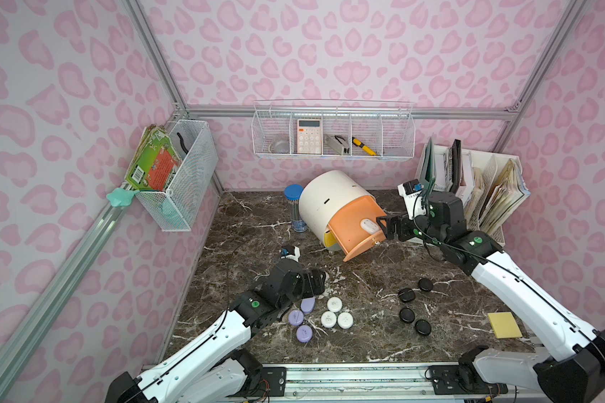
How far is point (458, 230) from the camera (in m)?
0.561
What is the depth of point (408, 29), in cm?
79.9
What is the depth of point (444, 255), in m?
0.566
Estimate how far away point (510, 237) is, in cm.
105.4
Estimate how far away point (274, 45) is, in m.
0.830
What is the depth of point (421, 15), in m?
0.773
